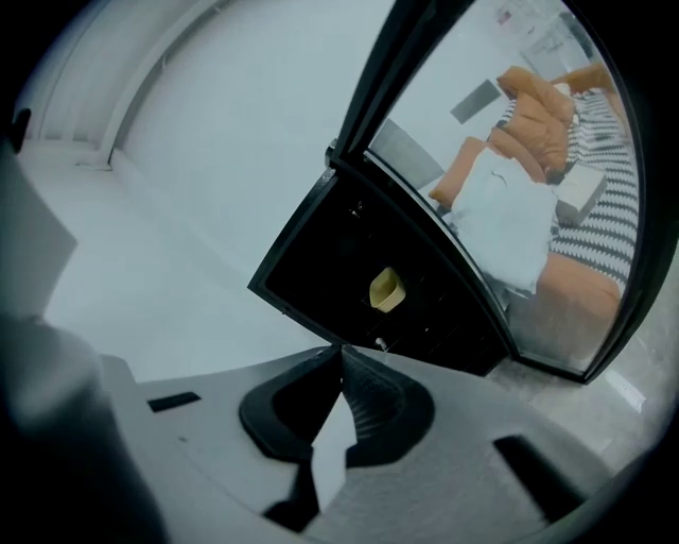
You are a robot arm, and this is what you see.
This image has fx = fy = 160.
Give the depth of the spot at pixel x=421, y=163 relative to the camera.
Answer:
0.192 metres
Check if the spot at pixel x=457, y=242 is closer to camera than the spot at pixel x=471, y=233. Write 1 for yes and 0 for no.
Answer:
1
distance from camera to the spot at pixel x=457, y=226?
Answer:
0.382 metres
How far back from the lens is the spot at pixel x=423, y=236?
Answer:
0.274 metres
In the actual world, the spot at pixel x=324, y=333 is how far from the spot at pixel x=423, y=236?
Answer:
0.331 metres
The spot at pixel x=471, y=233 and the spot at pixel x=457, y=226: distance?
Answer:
0.044 metres
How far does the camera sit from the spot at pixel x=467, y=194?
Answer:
0.379 metres
